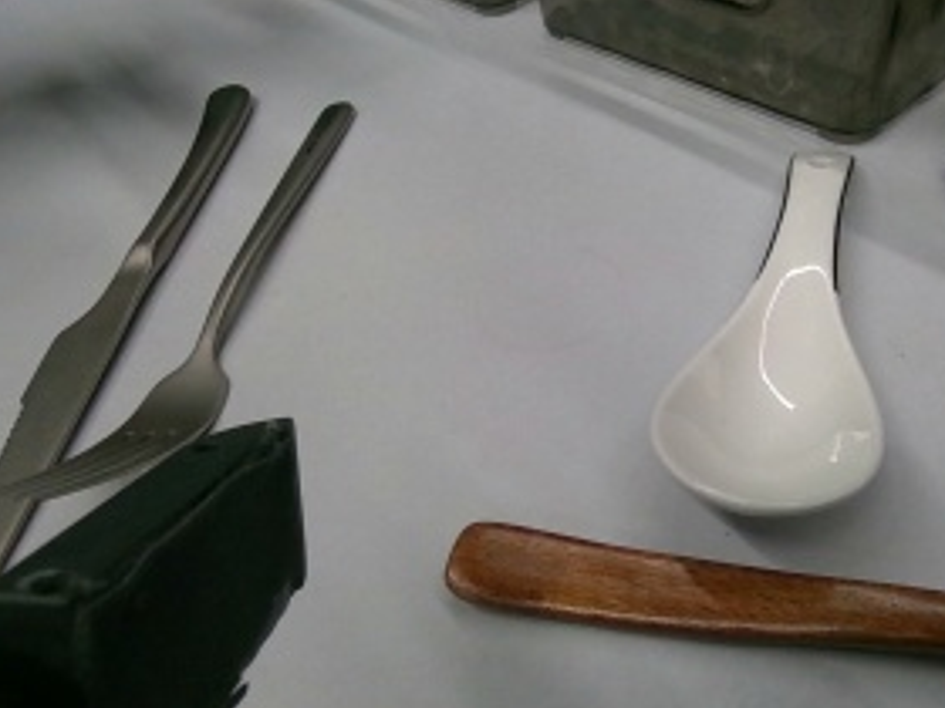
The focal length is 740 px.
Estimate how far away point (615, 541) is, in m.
0.14
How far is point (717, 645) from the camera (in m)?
0.13
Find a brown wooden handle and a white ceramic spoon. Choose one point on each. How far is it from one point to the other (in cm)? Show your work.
Brown wooden handle: at (521, 568), depth ≈ 13.6 cm
White ceramic spoon: at (767, 439), depth ≈ 14.1 cm
Offset across the image ≈ 5.2 cm
Depth offset = 14.1 − 13.6 = 0.5 cm
Total distance = √(offset across the image² + depth offset²) = √(5.2² + 0.5²) = 5.2 cm
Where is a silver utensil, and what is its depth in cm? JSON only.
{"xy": [180, 406], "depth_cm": 18.3}
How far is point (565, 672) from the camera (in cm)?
12.8
